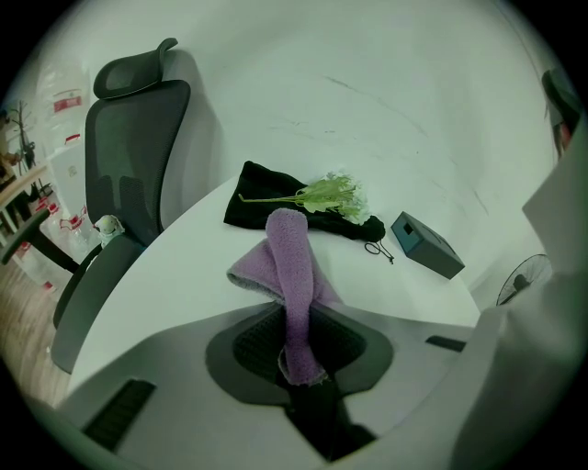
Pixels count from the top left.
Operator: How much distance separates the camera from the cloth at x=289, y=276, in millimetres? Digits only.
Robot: 97
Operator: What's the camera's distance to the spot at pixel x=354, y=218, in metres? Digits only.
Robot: 0.278
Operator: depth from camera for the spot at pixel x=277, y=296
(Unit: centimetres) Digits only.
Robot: 9.9
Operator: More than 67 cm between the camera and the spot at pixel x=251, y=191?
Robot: no
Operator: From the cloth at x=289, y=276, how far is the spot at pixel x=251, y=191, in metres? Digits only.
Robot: 0.252
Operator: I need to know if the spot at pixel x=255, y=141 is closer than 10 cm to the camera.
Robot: no
